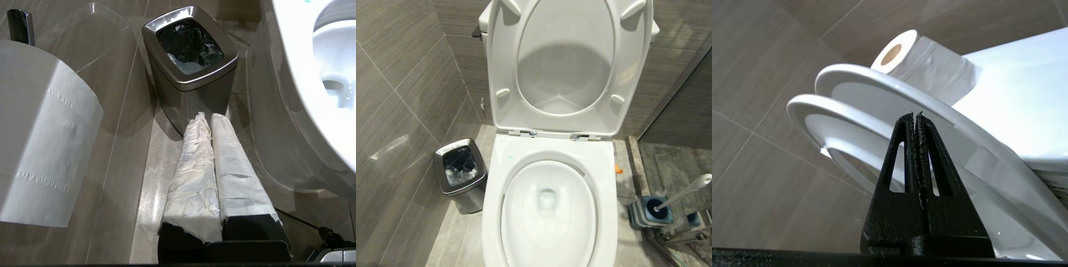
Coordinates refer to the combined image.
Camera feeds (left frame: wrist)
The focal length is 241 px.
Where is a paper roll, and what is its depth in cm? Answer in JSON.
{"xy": [14, 133], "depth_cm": 12.6}
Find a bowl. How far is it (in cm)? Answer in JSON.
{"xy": [296, 74], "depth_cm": 37.1}
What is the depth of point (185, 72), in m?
0.579
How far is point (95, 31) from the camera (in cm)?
35.5
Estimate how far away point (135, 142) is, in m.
0.612
